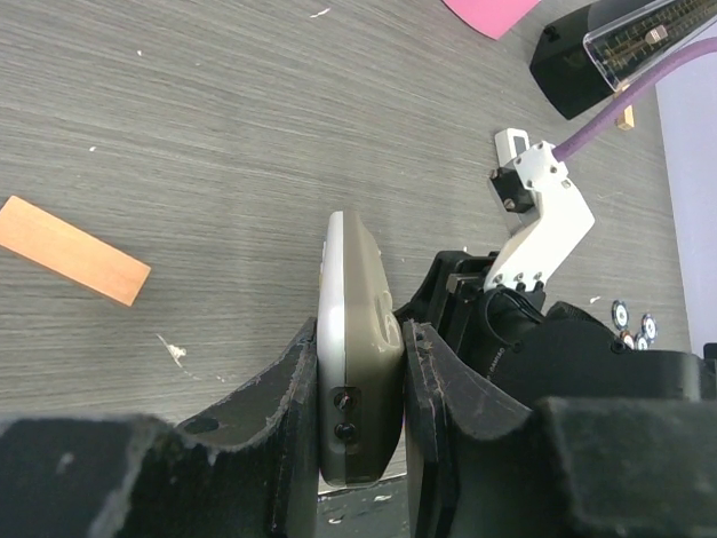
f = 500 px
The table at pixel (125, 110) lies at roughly 30.6 centimeters from the camera.
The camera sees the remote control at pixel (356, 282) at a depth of 12.9 centimeters.
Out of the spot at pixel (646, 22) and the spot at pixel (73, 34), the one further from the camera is the spot at pixel (646, 22).
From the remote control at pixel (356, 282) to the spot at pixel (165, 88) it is 25.9 centimeters.
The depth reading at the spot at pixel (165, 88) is 32.3 centimeters.
